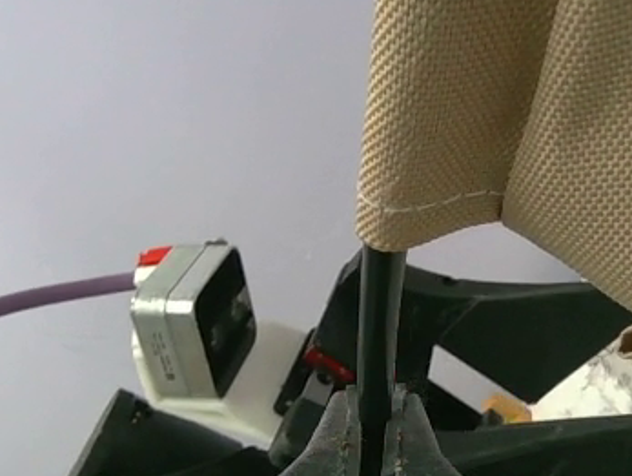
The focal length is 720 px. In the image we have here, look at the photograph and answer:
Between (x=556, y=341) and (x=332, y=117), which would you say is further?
(x=332, y=117)

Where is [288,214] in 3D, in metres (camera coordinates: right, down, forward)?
(-0.025, -0.022, 0.705)

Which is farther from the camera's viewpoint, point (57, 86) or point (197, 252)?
point (57, 86)

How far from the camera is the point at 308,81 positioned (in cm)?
70.6

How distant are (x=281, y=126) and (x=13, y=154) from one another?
23.5cm

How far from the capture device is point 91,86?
68.1 cm

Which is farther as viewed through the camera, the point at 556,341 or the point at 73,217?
the point at 73,217

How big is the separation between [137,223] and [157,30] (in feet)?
0.57

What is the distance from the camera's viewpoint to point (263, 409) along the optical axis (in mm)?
251

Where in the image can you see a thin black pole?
(376, 312)

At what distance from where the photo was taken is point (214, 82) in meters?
0.69

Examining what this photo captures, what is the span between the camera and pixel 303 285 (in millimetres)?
707

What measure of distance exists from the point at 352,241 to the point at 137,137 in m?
0.22

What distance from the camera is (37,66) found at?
0.67 metres

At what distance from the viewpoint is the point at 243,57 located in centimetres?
69.9

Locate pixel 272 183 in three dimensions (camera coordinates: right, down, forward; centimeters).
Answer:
(-4.0, -5.1, 70.2)

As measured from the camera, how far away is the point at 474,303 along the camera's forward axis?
0.28 m

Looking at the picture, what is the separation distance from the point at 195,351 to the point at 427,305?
0.10m
